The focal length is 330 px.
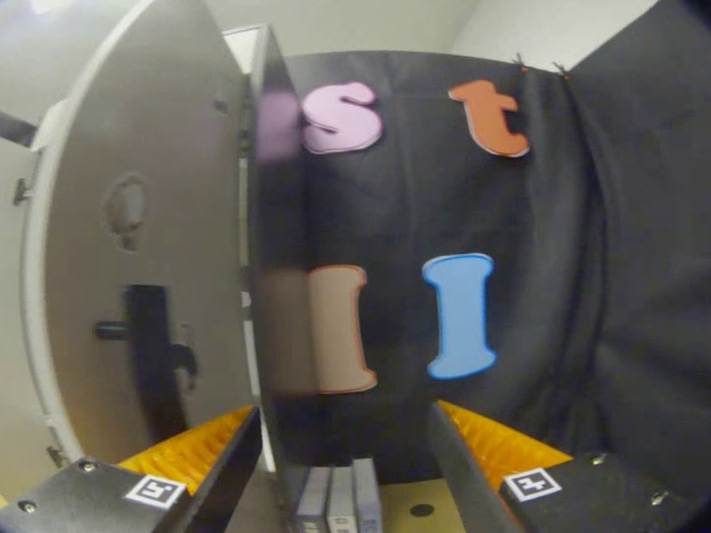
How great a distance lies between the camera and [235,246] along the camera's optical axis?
339 mm

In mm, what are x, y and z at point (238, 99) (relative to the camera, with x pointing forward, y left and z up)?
(352, 152, 253)

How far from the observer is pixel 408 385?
0.698 metres

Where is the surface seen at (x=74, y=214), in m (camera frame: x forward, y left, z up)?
(0.117, 0.145, 0.033)

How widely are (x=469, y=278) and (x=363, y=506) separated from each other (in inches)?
22.70

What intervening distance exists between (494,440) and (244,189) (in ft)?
1.201

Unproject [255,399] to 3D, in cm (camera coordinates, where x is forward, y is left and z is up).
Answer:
(32.7, 11.4, -17.3)

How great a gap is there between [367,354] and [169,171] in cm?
60.3

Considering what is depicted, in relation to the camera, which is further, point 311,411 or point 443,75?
point 443,75

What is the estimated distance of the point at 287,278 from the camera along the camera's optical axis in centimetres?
49.1

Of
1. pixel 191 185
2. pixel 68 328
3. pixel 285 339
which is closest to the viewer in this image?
pixel 68 328

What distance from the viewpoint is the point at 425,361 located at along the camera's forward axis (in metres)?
0.702

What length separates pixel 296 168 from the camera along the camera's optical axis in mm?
627

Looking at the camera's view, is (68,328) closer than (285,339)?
Yes

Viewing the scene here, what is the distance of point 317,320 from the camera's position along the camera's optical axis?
0.695 metres

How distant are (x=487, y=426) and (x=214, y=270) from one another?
0.267m

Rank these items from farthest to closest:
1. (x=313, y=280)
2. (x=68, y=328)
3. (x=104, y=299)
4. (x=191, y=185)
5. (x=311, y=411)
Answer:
(x=313, y=280), (x=311, y=411), (x=191, y=185), (x=104, y=299), (x=68, y=328)

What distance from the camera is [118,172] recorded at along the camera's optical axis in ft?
0.502

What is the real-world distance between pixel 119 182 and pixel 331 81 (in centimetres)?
79.6

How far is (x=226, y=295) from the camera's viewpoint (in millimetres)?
303

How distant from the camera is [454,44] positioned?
1.663 meters

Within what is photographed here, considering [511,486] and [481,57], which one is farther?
[481,57]

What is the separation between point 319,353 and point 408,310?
22.8 centimetres
